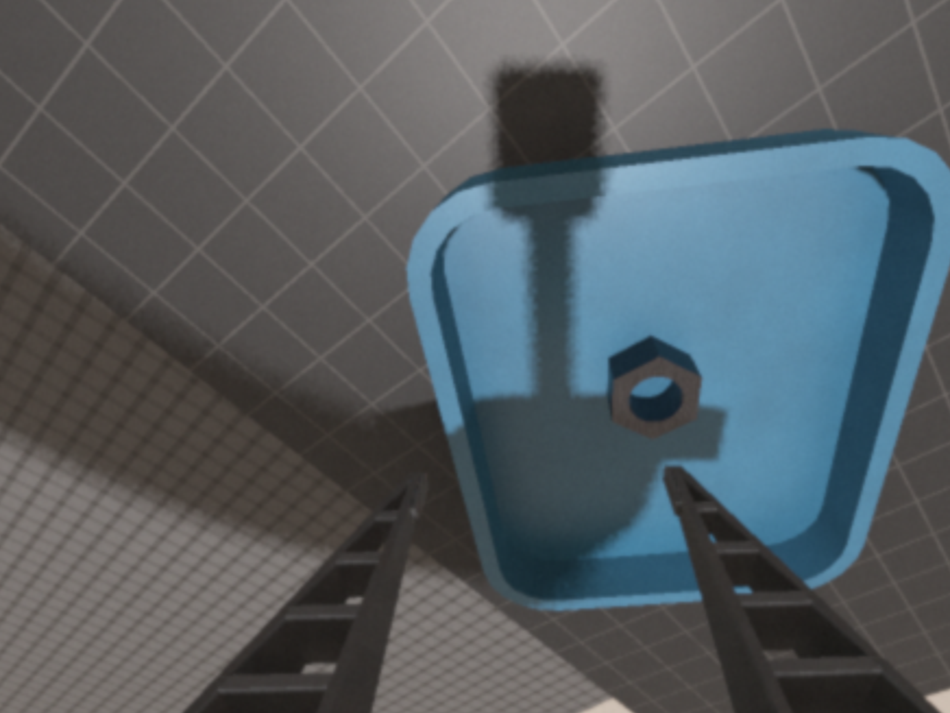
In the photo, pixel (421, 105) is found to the left of the gripper.
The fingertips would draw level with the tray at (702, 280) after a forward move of 5.3 cm.
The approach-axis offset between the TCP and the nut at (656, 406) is 4.7 cm.
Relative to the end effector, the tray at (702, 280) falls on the right.
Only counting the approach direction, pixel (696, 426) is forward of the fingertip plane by 5.4 cm.
